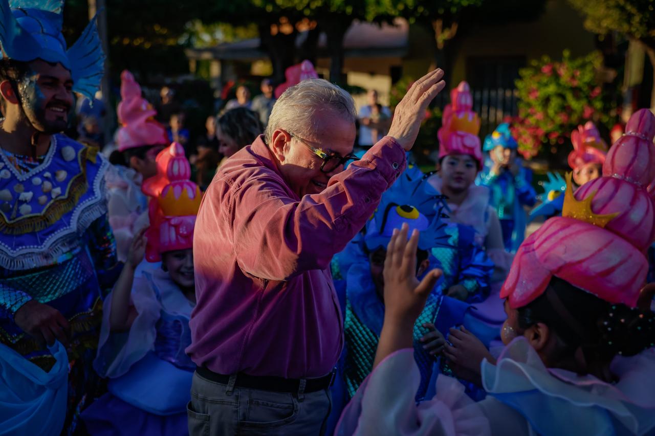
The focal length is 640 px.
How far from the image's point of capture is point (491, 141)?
21.6ft

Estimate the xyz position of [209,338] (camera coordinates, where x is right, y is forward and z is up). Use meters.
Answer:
(-0.39, 2.11, -0.40)

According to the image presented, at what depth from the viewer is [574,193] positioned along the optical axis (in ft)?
6.85

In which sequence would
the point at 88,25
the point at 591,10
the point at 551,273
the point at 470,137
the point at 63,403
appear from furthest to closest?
the point at 591,10 → the point at 470,137 → the point at 88,25 → the point at 63,403 → the point at 551,273

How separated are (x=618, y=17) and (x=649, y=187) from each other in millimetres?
11247

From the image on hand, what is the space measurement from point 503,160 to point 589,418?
4771 mm

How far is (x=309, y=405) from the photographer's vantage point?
2.15 metres

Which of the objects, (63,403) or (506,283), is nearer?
(506,283)

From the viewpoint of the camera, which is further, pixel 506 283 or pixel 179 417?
pixel 179 417

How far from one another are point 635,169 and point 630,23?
1160 cm

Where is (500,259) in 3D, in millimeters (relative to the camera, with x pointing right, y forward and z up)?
(1201, 4461, -288)

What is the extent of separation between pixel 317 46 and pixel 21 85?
19.7 meters

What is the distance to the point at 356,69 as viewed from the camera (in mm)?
24531

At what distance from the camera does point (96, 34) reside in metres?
3.61

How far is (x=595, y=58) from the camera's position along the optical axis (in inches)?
623

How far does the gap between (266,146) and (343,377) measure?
1.56 meters

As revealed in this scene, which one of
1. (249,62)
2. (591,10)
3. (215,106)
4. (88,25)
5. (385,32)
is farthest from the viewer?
(249,62)

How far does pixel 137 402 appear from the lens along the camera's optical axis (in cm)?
336

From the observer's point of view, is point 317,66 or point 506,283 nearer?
point 506,283

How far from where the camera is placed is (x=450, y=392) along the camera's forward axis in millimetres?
1961

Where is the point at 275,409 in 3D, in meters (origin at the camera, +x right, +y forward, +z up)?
(-0.17, 2.09, -0.62)

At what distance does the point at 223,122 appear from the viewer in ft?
14.5

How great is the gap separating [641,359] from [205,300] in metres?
1.43
